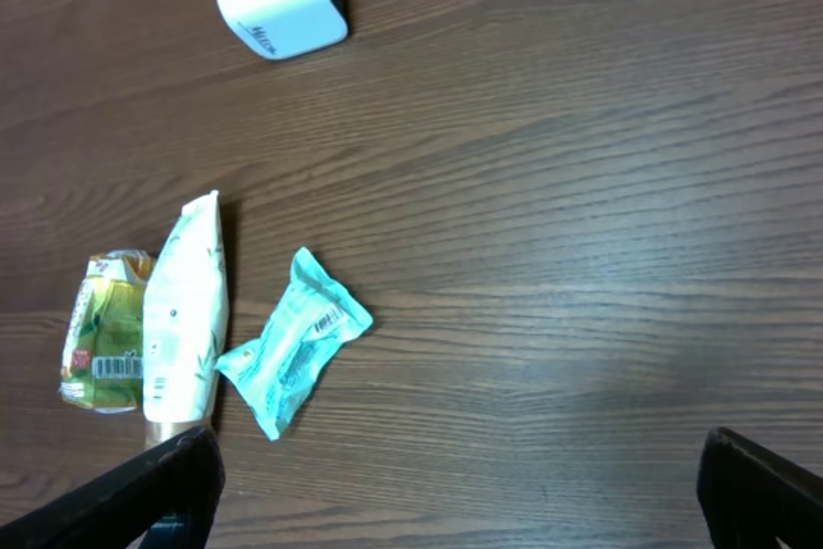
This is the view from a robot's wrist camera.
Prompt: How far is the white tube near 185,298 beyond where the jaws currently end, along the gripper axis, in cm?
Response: 28.2

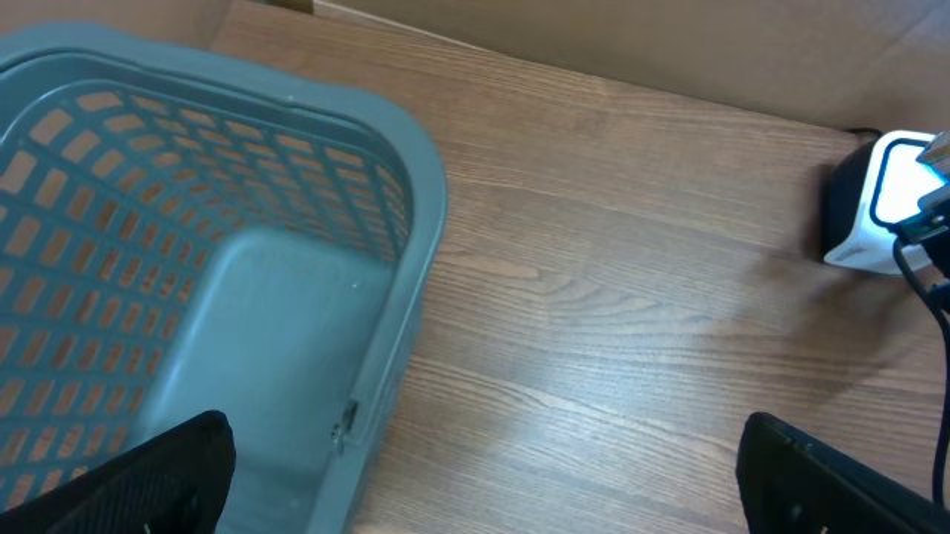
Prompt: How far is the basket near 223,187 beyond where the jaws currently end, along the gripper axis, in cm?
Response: 33.8

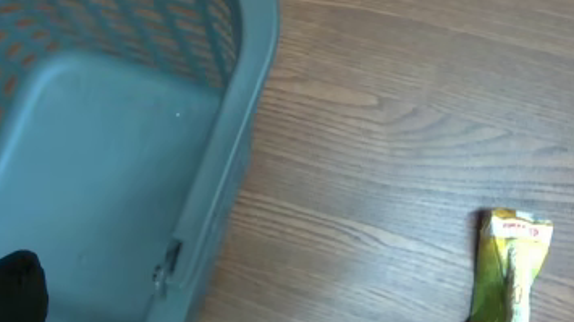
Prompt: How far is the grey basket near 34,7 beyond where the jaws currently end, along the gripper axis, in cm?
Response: 33.9

